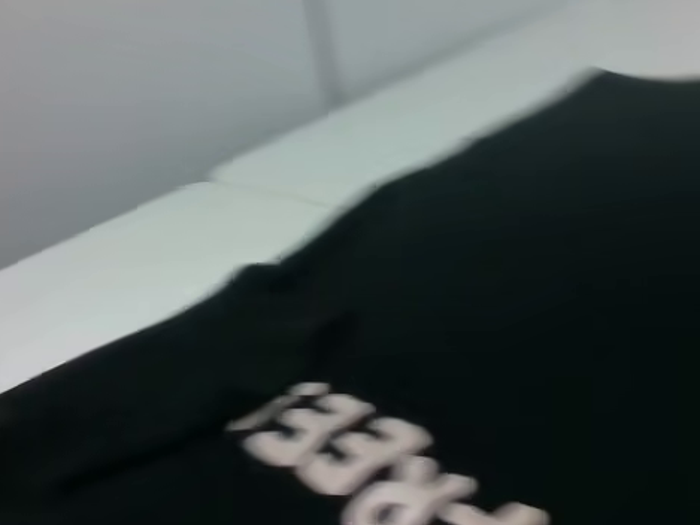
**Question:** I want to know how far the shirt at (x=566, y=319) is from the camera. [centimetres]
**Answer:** 47.5 centimetres

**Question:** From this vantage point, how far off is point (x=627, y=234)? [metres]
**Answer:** 0.541 metres

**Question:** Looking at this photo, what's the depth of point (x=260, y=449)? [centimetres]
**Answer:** 44.0 centimetres

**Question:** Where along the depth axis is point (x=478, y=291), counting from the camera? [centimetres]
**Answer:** 52.6 centimetres

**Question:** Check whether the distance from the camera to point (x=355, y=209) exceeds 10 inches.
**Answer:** yes

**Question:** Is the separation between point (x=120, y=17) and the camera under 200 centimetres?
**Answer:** yes

